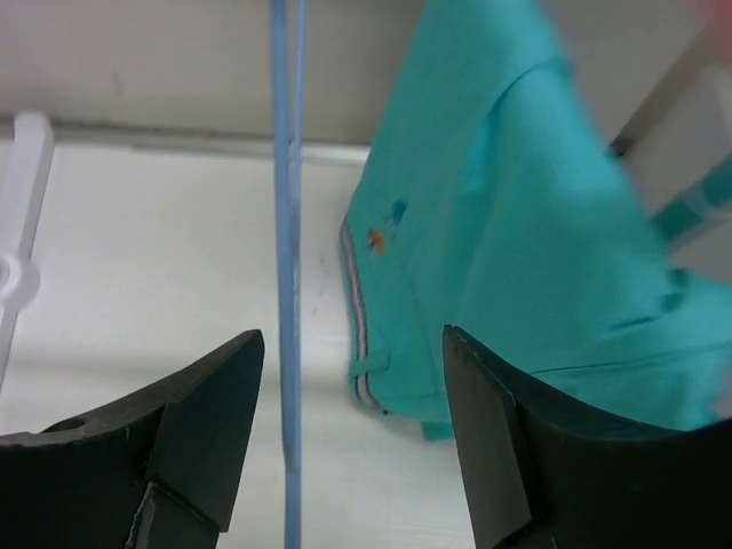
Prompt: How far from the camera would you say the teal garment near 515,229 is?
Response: 0.218 meters or so.

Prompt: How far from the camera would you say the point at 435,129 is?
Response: 0.273 meters or so.

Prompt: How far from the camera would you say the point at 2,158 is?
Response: 0.497 meters or so.

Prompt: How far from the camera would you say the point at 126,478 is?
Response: 0.065 meters or so.

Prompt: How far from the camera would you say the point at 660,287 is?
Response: 0.171 meters or so.

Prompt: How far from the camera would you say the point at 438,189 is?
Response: 0.277 meters or so.

